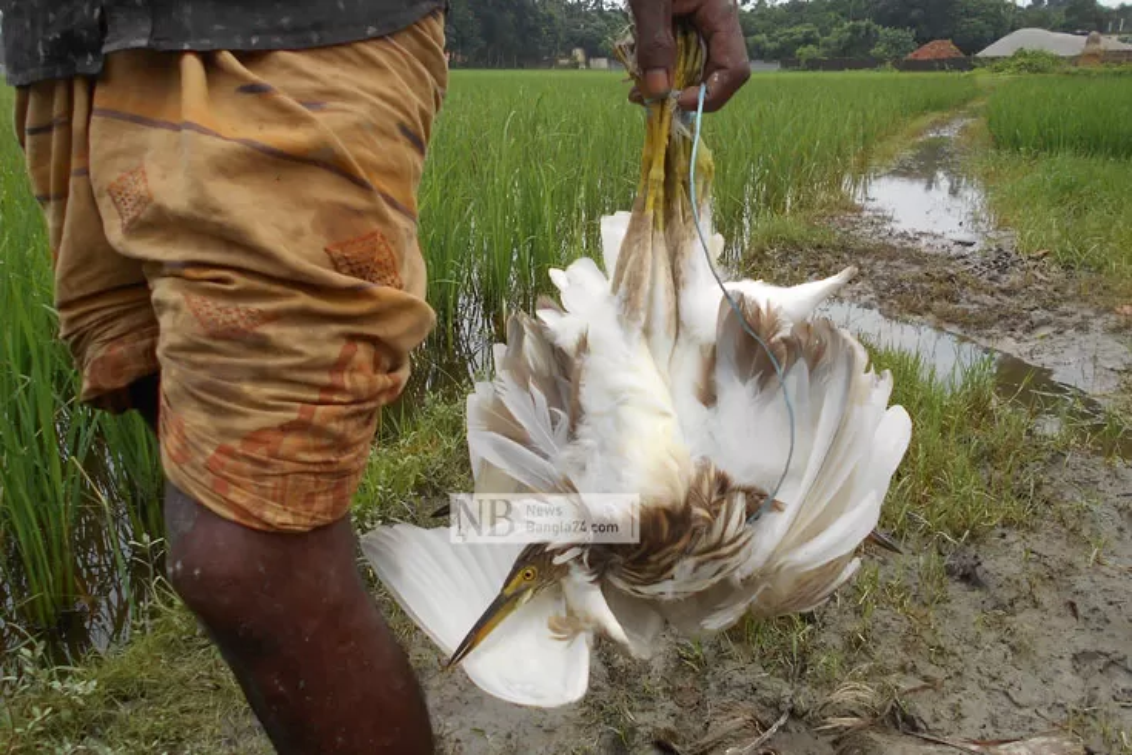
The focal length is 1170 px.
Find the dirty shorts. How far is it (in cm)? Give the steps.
Location: (247, 255)
Opposite edges: (224, 51), (274, 527)
Span in the image = sqrt((274 - 224)^2 + (527 - 51)^2) = 479 px
True span: about 37.0 cm
Depth = focal length * true span / span in the image = 1170 * 37.0 / 479 = 90.4 cm
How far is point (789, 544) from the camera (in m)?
1.16
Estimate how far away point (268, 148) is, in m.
0.89
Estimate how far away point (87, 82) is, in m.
0.94
